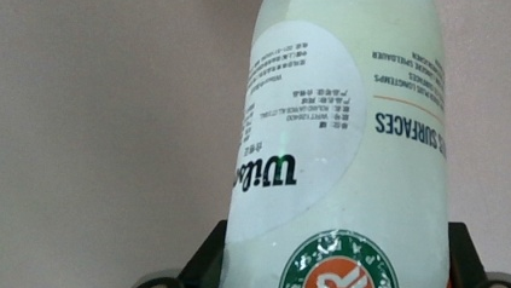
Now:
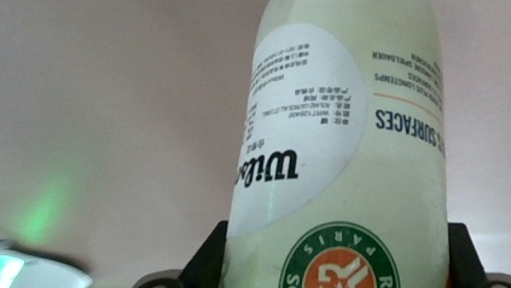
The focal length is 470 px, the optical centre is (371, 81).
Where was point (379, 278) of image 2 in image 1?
moved
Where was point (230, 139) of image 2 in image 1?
[197, 190]
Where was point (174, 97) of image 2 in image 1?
[127, 117]
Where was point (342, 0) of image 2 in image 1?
moved
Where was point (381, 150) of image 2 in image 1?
moved
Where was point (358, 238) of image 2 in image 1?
moved
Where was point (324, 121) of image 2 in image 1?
moved
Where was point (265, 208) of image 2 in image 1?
moved
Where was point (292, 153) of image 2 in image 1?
moved
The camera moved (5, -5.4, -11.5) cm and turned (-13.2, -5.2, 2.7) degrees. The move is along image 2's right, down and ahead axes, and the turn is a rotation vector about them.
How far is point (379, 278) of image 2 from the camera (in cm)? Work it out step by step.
Match in image 1: it moved, so can't triangulate
Estimated depth ≈ 10.9 cm
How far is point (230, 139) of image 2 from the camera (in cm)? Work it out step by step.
Match in image 1: (197, 190)
Lens distortion: small
Corrected for the turn = (197, 190) rotated by (13.2, 5.2, -2.7) degrees = (251, 85)
Parallax in y = 85 - 139 = -54 px
Pixels from centre = 85 - 81 = 4 px
Depth = (focal length * move down - pixels from centre * move ahead) / parallax = (470 * (-5.4) - 4 * (-11.5)) / (-54) = (-2538 - (-46)) / (-54) = -2492 / (-54) = 46.1 cm
